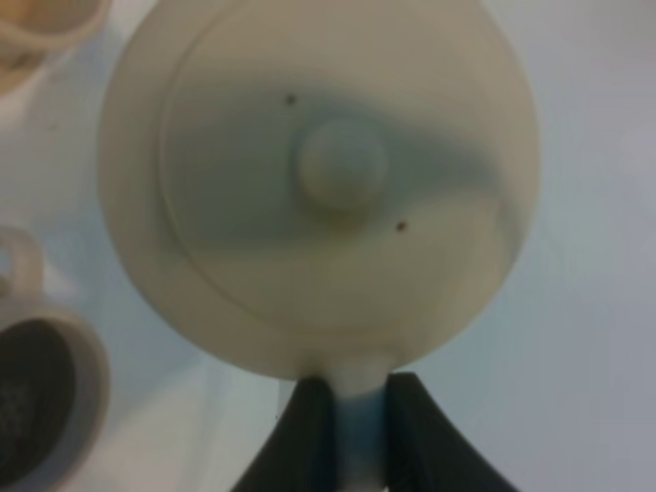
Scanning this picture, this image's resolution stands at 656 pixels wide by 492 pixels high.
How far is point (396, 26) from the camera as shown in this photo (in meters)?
0.14

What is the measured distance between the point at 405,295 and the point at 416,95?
4.7 centimetres

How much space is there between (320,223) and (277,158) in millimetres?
18

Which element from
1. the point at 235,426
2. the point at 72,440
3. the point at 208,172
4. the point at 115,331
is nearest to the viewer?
the point at 208,172

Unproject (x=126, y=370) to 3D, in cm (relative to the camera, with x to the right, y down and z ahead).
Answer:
(-8.2, 5.0, 25.3)

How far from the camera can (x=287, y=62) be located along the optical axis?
0.470 feet

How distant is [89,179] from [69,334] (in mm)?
70

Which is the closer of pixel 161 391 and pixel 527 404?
pixel 161 391

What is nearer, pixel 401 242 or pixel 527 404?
pixel 401 242

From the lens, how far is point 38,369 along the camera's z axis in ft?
0.60

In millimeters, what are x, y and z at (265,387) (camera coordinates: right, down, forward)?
(-36, 79, 352)

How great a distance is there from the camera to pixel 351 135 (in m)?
0.15

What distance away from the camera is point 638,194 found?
0.33 metres

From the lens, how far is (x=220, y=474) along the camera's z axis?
31.9cm

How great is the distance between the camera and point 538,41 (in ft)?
1.00

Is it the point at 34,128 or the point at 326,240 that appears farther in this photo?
the point at 34,128

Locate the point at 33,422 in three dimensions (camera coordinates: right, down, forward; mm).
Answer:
(-86, 51, 183)

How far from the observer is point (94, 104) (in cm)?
22.8

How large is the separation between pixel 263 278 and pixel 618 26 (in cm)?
24.5

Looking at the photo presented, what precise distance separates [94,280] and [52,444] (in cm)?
7.0

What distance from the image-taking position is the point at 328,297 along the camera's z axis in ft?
0.47

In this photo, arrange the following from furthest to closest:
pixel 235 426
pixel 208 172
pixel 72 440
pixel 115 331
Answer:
1. pixel 235 426
2. pixel 115 331
3. pixel 72 440
4. pixel 208 172

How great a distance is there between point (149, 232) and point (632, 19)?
10.29 inches
